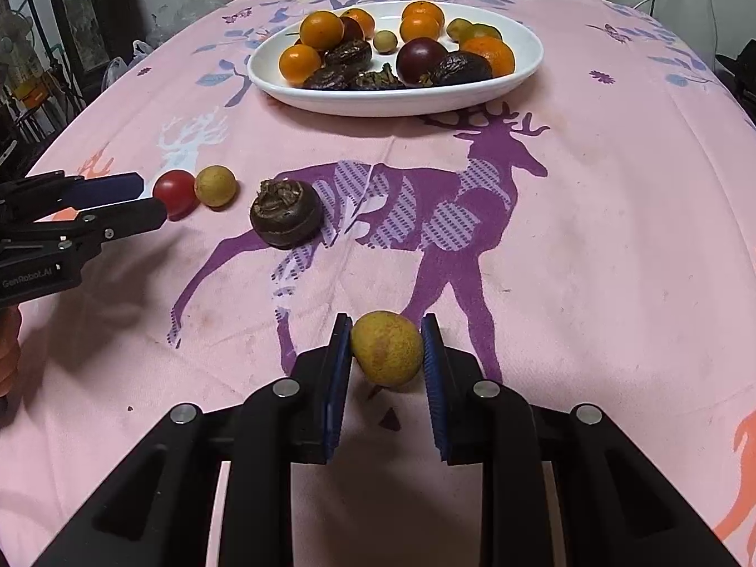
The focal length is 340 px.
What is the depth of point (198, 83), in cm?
31.7
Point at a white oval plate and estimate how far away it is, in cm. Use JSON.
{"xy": [524, 76], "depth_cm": 19.8}
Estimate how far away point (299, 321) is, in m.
0.144
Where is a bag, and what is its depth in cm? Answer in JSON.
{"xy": [124, 59], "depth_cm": 89.8}
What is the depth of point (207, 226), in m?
0.185
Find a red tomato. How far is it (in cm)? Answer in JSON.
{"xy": [175, 191], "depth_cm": 18.0}
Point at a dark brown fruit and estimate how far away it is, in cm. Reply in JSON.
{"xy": [285, 213], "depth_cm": 15.8}
